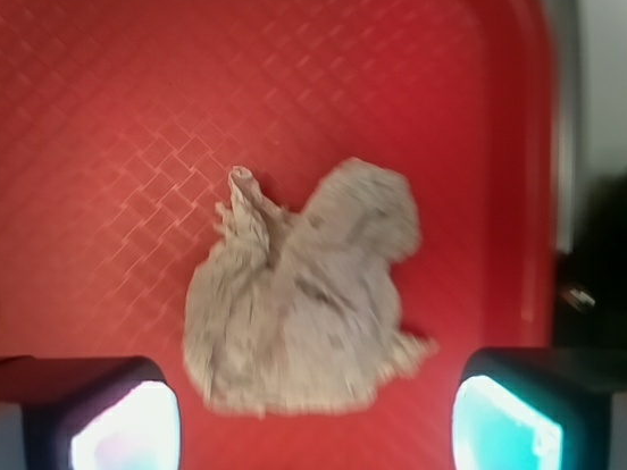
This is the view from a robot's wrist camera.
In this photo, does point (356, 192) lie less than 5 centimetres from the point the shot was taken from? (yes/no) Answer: No
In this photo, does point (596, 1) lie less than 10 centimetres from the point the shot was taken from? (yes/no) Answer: No
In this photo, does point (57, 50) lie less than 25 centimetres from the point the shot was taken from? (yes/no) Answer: Yes
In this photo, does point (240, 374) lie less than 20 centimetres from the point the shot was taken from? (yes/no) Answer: Yes
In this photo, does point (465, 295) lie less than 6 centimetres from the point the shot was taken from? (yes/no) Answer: No
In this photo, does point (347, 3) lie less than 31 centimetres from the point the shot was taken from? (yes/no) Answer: Yes
